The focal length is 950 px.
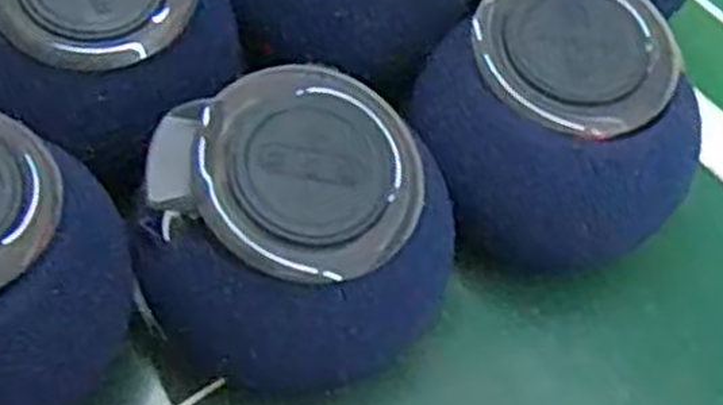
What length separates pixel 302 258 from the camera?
358 mm

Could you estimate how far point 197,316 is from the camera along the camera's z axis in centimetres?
41.8

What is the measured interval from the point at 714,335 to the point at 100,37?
0.324 metres

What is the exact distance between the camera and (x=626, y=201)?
1.440 ft

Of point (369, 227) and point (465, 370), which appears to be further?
point (465, 370)

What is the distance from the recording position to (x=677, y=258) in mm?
488

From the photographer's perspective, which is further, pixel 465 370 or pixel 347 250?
pixel 465 370

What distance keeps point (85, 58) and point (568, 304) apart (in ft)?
0.832

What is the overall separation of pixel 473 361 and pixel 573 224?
0.259 feet

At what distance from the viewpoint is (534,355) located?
45.6 centimetres

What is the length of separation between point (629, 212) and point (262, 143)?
0.180 meters

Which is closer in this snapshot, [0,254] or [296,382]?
[0,254]

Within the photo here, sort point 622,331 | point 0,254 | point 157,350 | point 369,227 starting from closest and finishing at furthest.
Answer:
point 0,254 → point 369,227 → point 157,350 → point 622,331

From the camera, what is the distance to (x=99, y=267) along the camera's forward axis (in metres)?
0.400

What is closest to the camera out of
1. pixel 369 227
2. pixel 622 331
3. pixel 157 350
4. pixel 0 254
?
pixel 0 254

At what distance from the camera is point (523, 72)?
1.382 ft

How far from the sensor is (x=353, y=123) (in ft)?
1.270

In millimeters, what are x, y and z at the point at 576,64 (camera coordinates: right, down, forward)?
(95, -61, 421)

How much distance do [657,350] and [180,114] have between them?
25.7 cm

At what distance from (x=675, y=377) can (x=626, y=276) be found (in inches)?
2.11

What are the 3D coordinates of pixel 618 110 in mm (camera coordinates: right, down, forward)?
(111, -40, 414)

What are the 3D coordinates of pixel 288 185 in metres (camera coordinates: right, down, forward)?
(-0.028, -0.007, 0.369)

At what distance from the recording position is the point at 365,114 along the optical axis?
1.279 ft
